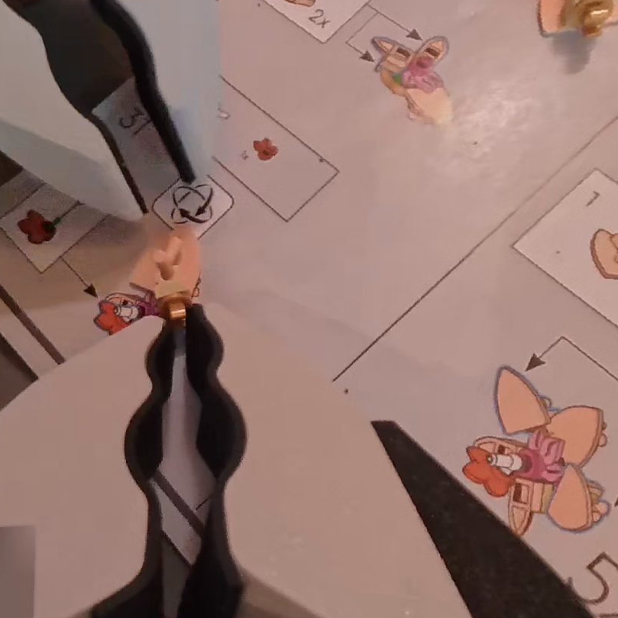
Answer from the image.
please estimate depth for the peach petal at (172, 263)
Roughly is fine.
Approximately 148 mm
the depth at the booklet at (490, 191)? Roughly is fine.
Approximately 152 mm
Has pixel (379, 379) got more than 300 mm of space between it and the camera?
Nope
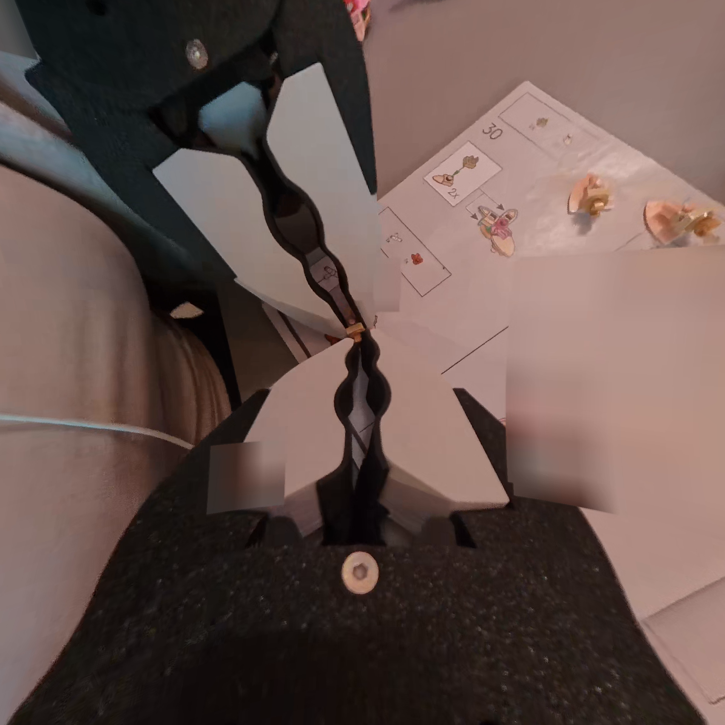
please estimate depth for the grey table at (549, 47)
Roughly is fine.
Approximately 157 mm
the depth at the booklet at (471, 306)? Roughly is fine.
Approximately 140 mm
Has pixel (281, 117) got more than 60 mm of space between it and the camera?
Yep
